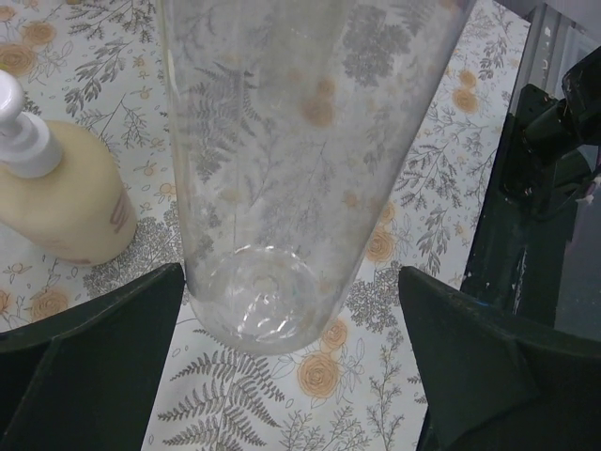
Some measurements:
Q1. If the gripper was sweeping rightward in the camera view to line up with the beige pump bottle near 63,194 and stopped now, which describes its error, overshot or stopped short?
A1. overshot

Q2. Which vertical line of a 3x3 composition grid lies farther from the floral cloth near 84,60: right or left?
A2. right

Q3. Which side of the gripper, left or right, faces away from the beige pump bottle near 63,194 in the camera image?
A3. right

